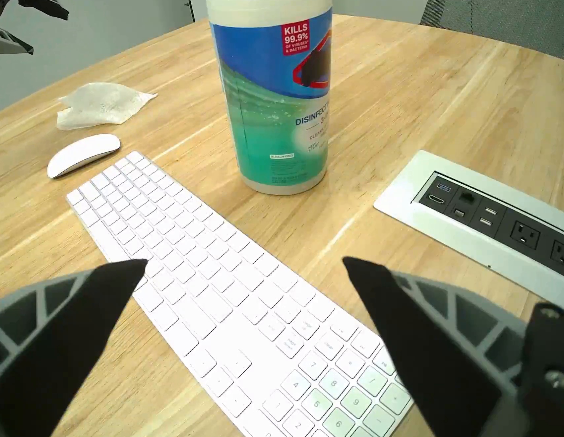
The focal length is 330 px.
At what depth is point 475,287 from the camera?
10.92 inches

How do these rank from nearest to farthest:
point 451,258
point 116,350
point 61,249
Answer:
point 116,350 < point 451,258 < point 61,249

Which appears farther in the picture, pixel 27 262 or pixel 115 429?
pixel 27 262

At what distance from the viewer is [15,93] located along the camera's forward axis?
1444mm

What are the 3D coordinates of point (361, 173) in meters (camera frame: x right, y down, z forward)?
(0.093, -0.051, 0.379)

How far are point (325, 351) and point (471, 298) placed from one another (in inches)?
7.19

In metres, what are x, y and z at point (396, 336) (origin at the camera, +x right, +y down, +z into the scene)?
(0.031, 0.032, 0.089)

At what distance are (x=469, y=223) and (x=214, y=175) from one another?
285mm

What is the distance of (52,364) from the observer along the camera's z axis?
65mm

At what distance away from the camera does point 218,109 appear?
0.497 meters

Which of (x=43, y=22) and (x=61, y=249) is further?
(x=43, y=22)

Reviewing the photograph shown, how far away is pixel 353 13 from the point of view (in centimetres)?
241.6

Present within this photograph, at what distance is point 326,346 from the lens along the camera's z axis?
0.810 feet

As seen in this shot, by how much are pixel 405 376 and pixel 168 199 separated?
320mm

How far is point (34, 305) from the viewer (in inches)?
2.73

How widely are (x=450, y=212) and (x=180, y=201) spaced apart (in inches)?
11.29

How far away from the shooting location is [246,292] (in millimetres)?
279

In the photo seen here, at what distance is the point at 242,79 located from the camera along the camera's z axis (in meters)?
0.259

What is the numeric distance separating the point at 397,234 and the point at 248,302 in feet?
0.513

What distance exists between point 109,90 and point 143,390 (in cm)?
51.0

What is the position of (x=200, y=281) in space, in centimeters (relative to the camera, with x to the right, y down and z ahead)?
(-7.2, 5.8, 28.8)

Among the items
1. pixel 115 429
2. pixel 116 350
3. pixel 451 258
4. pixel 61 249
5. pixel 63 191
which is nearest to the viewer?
pixel 115 429

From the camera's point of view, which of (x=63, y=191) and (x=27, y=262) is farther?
(x=63, y=191)
